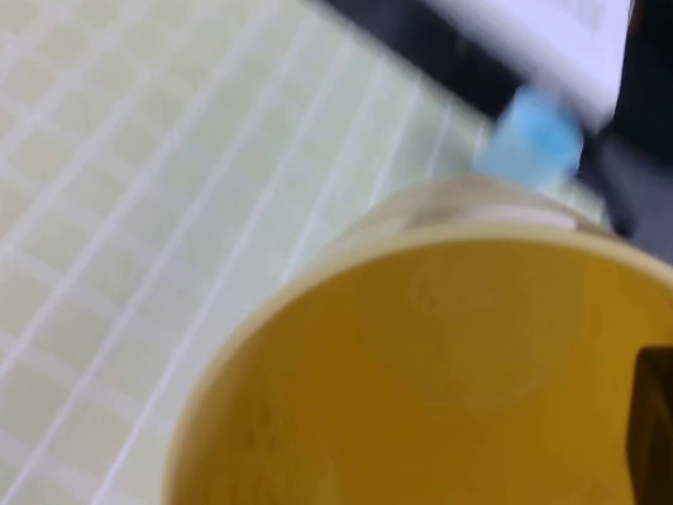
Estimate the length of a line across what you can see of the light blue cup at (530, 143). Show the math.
Physical span ~ 9.0 cm
Edges: (497, 124), (575, 169)
Span in pixels = sqrt((575 - 497)**2 + (169 - 124)**2) = 90 px
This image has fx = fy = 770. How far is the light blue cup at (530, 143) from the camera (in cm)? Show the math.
Distance from the camera = focal length * physical span / span in pixels = 770 * 9.0 / 90 = 77.0 cm
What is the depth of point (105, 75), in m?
0.637
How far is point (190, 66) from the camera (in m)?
0.695
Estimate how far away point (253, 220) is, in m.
0.625
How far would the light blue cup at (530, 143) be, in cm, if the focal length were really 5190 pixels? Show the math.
Distance from the camera = focal length * physical span / span in pixels = 5190 * 9.0 / 90 = 519.0 cm
